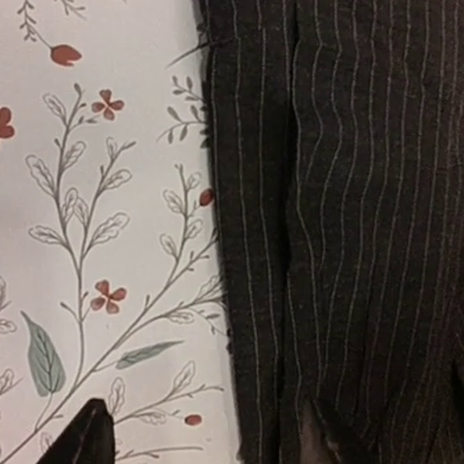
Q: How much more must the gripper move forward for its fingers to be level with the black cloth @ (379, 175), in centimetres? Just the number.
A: 14.1
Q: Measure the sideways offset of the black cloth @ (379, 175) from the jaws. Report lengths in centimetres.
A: right by 8.4
